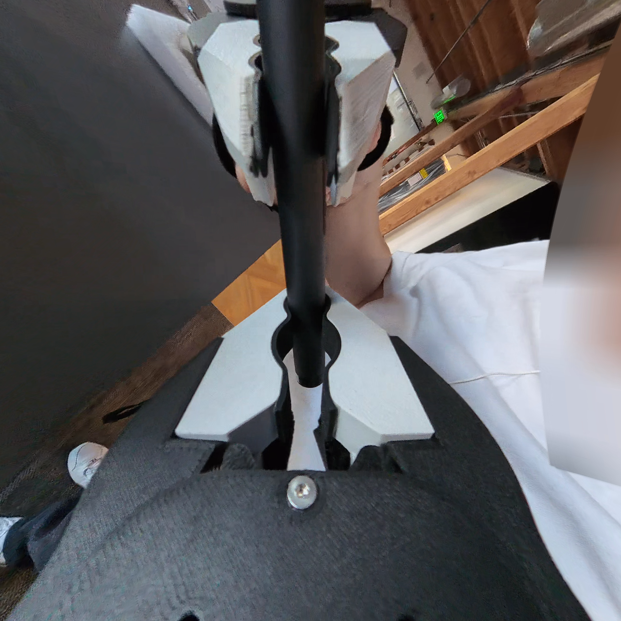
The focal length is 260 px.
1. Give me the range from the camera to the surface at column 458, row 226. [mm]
Looking through the camera, the surface at column 458, row 226 is about 4861 millimeters away.
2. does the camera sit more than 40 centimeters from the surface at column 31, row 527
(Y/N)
Y
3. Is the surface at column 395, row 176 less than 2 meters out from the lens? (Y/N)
N
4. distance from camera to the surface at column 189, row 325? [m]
Along the camera's viewing axis, the surface at column 189, row 325 is 1.408 meters out.
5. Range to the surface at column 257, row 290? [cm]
The surface at column 257, row 290 lies at roughly 199.5 centimeters from the camera.
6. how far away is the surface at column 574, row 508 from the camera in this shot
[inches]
The surface at column 574, row 508 sits 4.6 inches from the camera.
